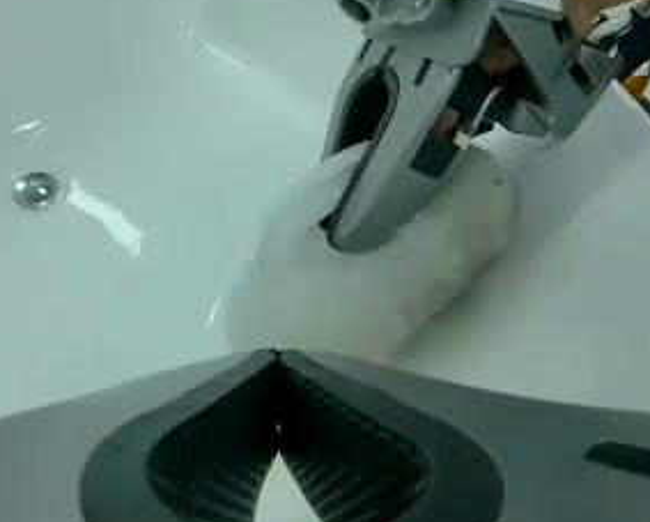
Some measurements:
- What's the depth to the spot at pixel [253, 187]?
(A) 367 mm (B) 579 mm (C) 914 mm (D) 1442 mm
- B
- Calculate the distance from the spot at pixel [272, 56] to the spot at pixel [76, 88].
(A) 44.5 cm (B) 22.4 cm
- A
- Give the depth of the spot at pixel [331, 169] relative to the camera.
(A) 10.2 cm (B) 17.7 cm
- B
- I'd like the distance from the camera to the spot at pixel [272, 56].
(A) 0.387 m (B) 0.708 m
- B
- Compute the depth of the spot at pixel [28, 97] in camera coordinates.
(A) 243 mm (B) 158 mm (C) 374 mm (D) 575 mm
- C
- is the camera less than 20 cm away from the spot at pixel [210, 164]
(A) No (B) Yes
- A
